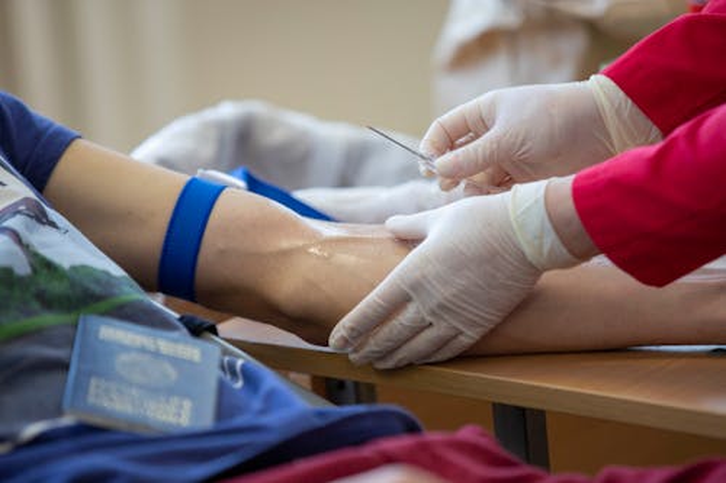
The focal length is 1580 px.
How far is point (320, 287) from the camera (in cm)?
145.1
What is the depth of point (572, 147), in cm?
158.8
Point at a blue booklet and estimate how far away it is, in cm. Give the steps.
Location: (141, 377)
Edges: (71, 366), (217, 392)
Apparent size = √((217 - 71)² + (392 - 366)²) = 148 px
Actual size ≈ 10.9 cm
Distance = focal length · actual size / apparent size = 1580 · 10.9 / 148 = 116.4 cm
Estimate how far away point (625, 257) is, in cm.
129.7
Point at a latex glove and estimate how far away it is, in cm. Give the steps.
Location: (455, 277)
Edges: (350, 356), (545, 211)
Apparent size = √((545 - 350)² + (356 - 211)²) = 243 px
Actual size ≈ 21.0 cm
Distance = focal length · actual size / apparent size = 1580 · 21.0 / 243 = 136.5 cm
